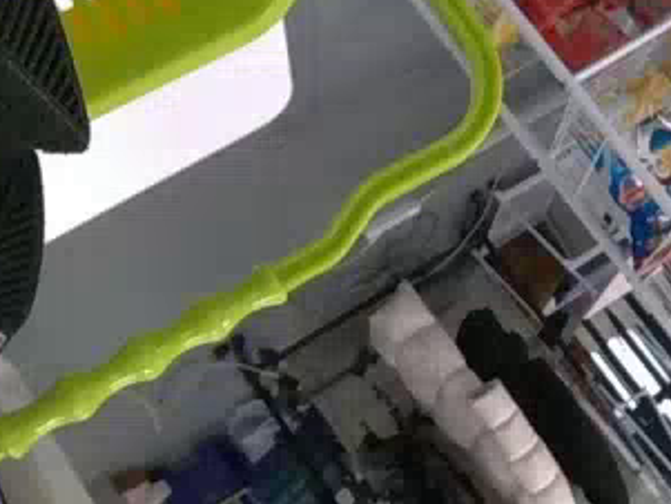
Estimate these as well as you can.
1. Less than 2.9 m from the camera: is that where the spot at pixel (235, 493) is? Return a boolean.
False
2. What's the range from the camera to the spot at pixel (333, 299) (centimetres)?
350.8 cm.
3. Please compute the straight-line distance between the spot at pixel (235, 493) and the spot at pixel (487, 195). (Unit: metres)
1.799 m.
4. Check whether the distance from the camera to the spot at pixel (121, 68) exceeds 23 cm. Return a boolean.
True
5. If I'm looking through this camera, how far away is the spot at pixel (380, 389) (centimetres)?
335.1 cm.
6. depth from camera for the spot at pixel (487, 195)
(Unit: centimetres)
357.3 cm.
